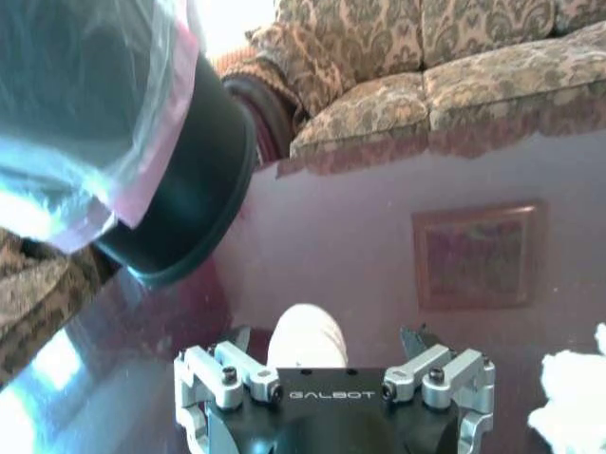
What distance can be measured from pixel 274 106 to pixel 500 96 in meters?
0.803

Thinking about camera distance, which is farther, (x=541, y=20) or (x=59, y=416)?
(x=541, y=20)

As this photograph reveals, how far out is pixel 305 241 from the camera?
0.521 meters

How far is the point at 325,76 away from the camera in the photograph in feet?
4.556

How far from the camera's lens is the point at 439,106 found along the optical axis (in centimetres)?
106.3

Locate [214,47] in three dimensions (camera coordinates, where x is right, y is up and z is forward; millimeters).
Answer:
(-623, 944, 2177)

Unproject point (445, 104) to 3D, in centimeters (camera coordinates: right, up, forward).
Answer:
(49.1, 31.7, 105.2)

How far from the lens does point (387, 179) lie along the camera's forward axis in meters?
0.614

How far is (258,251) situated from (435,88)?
38.74 inches

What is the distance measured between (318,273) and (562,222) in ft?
1.047

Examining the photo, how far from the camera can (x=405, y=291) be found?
0.374 meters

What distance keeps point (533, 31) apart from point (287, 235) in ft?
4.871

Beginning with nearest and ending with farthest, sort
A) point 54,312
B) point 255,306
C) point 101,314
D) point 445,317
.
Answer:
point 445,317
point 255,306
point 101,314
point 54,312

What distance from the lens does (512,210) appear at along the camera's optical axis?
43.4cm

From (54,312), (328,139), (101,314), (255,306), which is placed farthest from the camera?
(328,139)

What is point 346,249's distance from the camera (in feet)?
1.556

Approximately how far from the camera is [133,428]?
0.327m

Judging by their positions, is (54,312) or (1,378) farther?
(54,312)

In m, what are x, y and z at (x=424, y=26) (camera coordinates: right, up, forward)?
(0.592, 0.736, 1.501)

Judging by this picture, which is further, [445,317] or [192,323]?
[192,323]

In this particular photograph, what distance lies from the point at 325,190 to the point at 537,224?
1.210 ft

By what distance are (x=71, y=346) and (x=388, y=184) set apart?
569mm

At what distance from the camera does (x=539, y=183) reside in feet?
1.525
